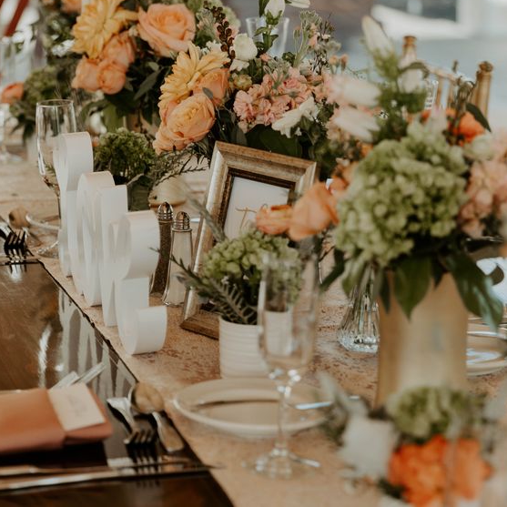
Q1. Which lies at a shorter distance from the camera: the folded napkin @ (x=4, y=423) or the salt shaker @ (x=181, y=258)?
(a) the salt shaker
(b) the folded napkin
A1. (b)

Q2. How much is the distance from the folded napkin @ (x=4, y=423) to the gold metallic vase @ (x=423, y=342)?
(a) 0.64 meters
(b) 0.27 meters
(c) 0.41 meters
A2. (c)

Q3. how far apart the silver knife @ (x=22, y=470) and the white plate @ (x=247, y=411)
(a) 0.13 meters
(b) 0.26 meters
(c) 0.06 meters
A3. (b)

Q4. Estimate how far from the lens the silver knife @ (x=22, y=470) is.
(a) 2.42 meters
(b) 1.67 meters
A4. (b)

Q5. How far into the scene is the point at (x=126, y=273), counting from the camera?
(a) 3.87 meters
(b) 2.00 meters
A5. (b)

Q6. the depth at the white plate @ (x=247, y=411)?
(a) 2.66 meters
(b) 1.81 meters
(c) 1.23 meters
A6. (b)

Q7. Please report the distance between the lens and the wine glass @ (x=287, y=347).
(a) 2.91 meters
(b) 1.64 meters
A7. (b)

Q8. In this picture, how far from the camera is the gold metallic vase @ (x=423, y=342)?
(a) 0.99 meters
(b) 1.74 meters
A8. (b)

